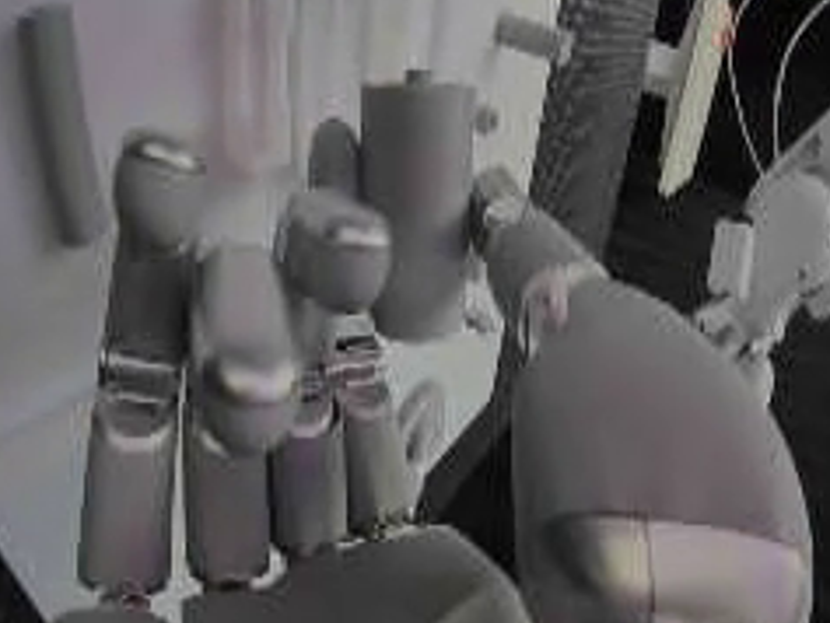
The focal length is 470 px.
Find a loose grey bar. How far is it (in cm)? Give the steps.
Location: (54, 124)
Opposite edges: (41, 9), (82, 247)
Apparent size = sqrt((82 - 41)^2 + (247 - 9)^2) = 242 px
Real size: about 5.3 cm
Depth = focal length * real size / apparent size = 470 * 5.3 / 242 = 10.3 cm
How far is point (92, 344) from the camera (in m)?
0.132
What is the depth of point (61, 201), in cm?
10.8
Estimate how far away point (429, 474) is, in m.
0.414
